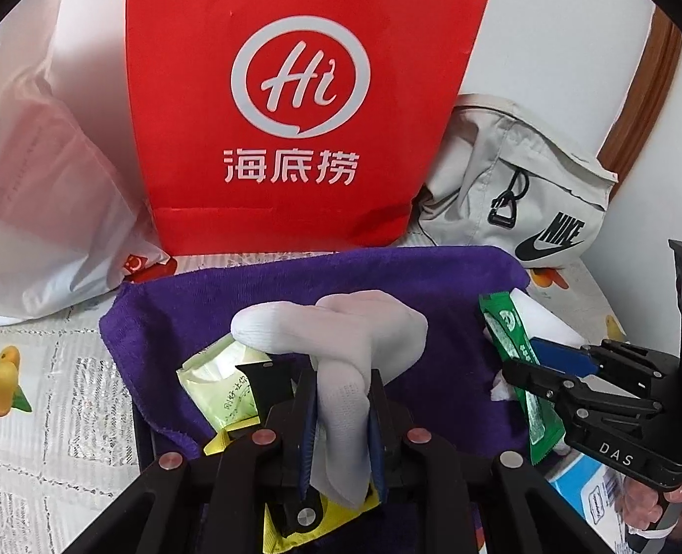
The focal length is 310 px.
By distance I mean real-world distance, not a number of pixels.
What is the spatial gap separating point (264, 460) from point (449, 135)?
301mm

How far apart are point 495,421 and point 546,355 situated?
0.213ft

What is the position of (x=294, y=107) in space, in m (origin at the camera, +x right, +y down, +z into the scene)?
(-0.029, -0.109, 0.170)

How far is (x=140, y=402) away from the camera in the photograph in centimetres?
13.1

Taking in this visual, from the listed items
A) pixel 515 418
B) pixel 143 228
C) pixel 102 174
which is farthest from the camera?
pixel 143 228

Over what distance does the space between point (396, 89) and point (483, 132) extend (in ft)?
0.356

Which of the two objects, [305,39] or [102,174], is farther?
[102,174]

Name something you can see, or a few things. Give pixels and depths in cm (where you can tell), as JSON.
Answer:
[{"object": "fruit-print worktop", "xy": [46, 403]}, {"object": "plain white wall", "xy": [565, 32]}, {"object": "pale-green tissue pack", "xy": [224, 383], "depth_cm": 15.2}, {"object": "purple towel", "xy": [441, 279], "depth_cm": 27.2}]

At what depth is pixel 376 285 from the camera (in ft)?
0.819

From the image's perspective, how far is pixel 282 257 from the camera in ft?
0.867

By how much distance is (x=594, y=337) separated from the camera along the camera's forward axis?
11.85 inches

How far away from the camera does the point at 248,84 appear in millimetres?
152

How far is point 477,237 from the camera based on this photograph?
28.9cm

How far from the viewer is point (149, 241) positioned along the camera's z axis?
0.231 meters

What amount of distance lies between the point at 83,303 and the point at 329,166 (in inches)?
9.12

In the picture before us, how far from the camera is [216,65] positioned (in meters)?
0.136

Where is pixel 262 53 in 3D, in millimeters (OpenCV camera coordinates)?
(-44, -132, 138)

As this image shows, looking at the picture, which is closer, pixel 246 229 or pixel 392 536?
pixel 392 536
